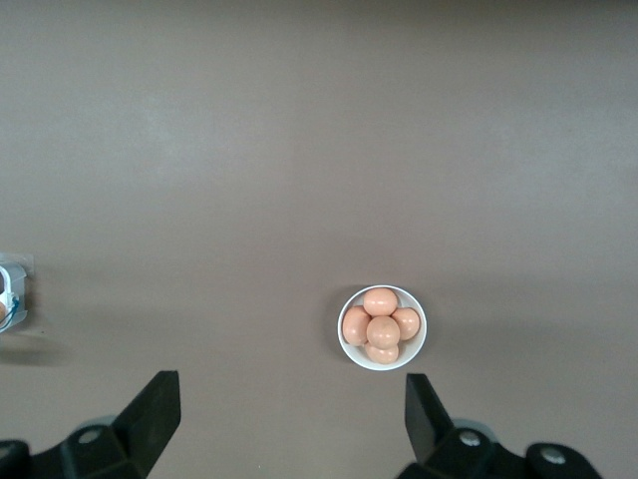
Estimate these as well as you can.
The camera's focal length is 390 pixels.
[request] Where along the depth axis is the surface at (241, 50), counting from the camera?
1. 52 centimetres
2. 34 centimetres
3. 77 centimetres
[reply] 1
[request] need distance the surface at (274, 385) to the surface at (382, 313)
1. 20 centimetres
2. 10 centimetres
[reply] 1
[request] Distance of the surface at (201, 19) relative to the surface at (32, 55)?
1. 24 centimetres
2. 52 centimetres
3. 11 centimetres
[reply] 1
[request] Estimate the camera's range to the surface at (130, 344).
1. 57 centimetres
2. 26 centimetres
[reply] 1
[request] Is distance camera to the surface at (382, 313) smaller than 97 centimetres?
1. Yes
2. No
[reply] 1
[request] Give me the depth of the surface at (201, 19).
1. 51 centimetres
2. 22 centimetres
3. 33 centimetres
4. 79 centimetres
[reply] 1
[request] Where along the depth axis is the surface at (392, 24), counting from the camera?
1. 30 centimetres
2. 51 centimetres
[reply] 2
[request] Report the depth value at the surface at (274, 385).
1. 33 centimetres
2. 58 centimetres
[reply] 2
